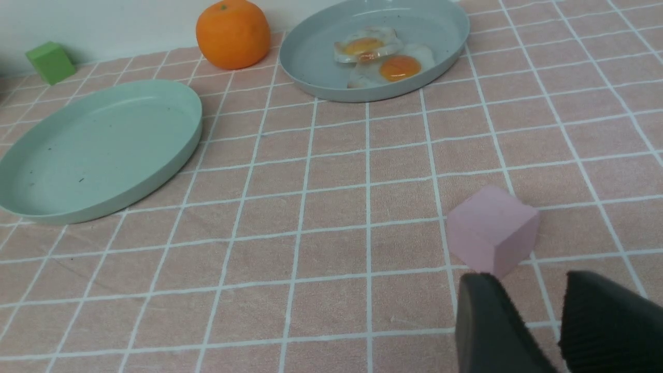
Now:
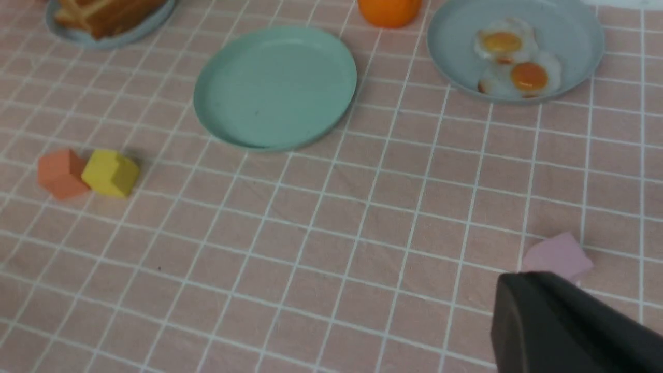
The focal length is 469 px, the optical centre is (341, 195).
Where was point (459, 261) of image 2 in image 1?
[366, 274]
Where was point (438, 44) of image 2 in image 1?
[296, 67]
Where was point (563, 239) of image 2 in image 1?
[484, 192]
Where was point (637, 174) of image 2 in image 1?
[552, 121]
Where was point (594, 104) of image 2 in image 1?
[479, 75]
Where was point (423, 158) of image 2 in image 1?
[298, 172]
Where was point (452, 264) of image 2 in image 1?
[358, 281]
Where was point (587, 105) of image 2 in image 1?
[472, 78]
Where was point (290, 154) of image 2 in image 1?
[124, 213]
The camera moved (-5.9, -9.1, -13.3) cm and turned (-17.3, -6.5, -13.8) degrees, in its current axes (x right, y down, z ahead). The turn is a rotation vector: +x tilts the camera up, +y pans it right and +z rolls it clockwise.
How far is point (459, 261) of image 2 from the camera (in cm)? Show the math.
Same point in image 1: (366, 274)
Lens distortion: small
With the camera's turn undone = (366, 274) rotated by (17.3, 6.5, 13.8) degrees = (417, 143)
Parallax in y = 143 − 261 = -118 px
Pixels from centre = 143 − 195 = -52 px
Depth = (focal length × move down − pixels from centre × move ahead) / parallax = (469 × (-9.1) − (-52) × (-13.3)) / (-118) = (-4267.9 − 691.6) / (-118) = -4959.5 / (-118) = 42.0 cm
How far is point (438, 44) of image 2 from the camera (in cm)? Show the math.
Same point in image 1: (296, 67)
Lens distortion: small
With the camera's turn undone = (296, 67) rotated by (17.3, 6.5, 13.8) degrees = (402, -105)
Parallax in y = -105 − 44 = -149 px
Pixels from centre = -105 − 195 = -300 px
Depth = (focal length × move down − pixels from centre × move ahead) / parallax = (469 × (-9.1) − (-300) × (-13.3)) / (-149) = (-4267.9 − 3990) / (-149) = -8257.9 / (-149) = 55.4 cm
